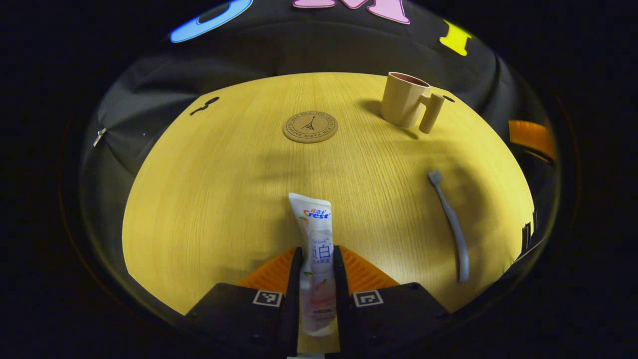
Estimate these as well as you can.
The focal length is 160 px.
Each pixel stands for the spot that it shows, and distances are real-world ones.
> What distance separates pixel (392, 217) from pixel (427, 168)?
Approximately 4.4 in.
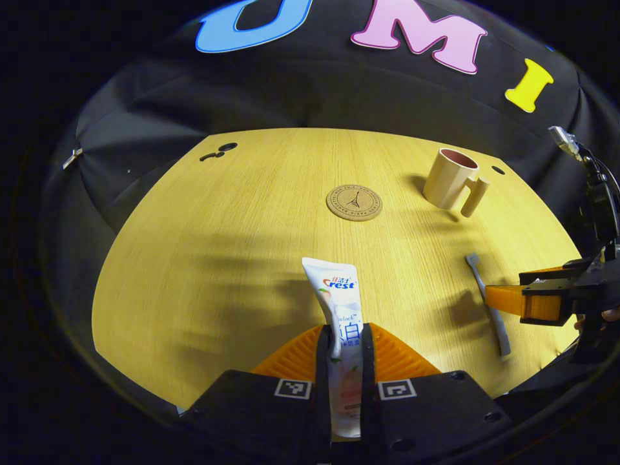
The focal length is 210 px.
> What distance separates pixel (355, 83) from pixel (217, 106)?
Approximately 15.6 in.
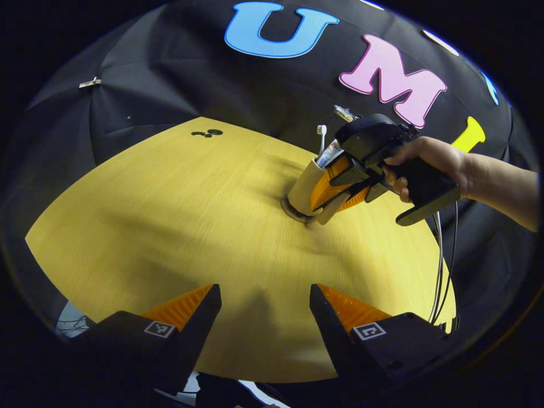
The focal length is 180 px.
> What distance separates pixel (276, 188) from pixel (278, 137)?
Approximately 13.6 in.
